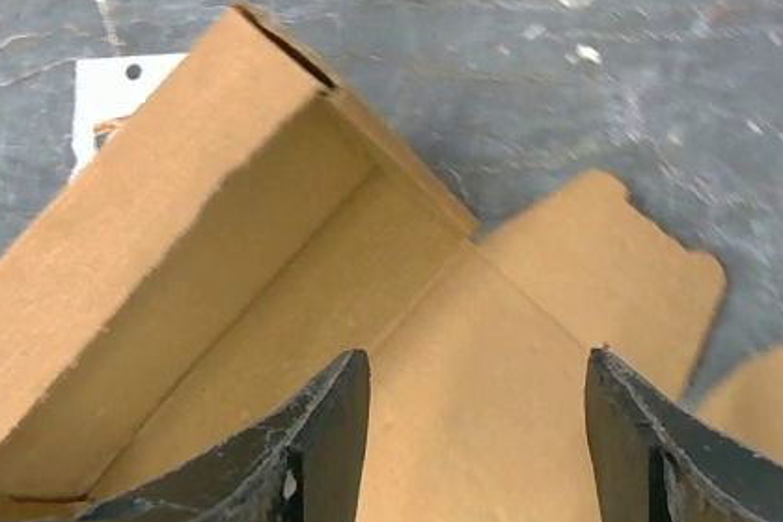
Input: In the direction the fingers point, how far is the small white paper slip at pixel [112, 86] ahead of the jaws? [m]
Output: Approx. 0.188 meters.
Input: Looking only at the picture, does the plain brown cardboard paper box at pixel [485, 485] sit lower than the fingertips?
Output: Yes.
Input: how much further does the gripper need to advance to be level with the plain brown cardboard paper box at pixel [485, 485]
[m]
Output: Approx. 0.017 meters.
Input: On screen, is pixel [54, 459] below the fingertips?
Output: Yes.
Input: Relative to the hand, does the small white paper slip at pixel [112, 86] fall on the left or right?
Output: Left.
